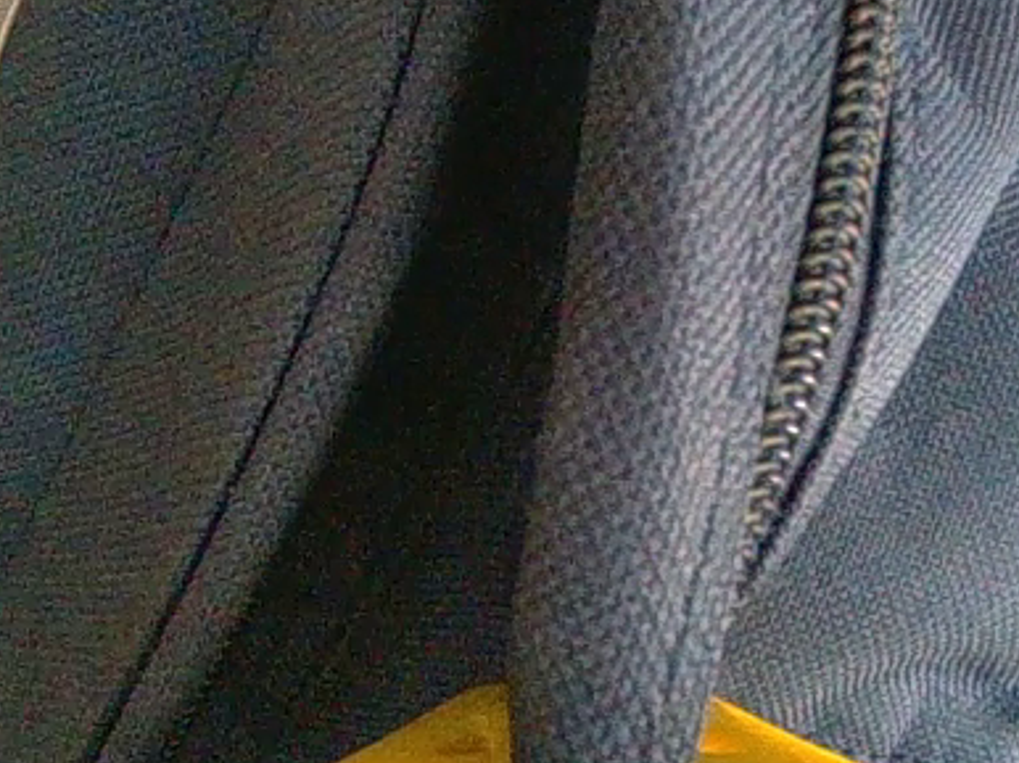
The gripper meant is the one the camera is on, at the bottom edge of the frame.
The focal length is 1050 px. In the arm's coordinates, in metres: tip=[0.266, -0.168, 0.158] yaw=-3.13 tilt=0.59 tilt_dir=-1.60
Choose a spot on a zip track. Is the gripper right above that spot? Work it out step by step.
Zip track: pixel (832, 260)
Spot straight below the gripper: (541, 602)
Offset right in the image: about 0.015 m
Offset up in the image: about 0.038 m
Image right, in the arm's axes = (cos(yaw), sin(yaw)) = (cos(-3.13), sin(-3.13)) = (-1.000, -0.012)
Image up, in the arm's axes = (-sin(yaw), cos(yaw)) = (0.012, -1.000)
Move = offset right * image right + offset up * image up = 0.015 * (-1.000, -0.012) + 0.038 * (0.012, -1.000) = (-0.015, -0.038) m
New position = tip + move = (0.266, -0.168) + (-0.015, -0.038) = (0.251, -0.206) m
Distance to move = sqrt((-0.015)^2 + (-0.038)^2) = 0.041 m
Lined up (within 0.02 m)? 0.041 >= 0.02, so no
